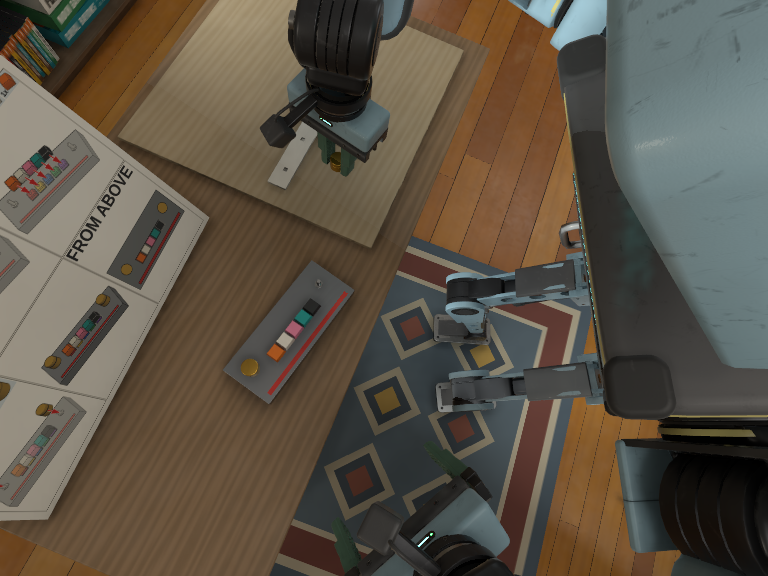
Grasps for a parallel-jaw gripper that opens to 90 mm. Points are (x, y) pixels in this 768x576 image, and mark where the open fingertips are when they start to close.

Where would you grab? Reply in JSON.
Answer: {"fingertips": [[266, 311], [318, 349]]}

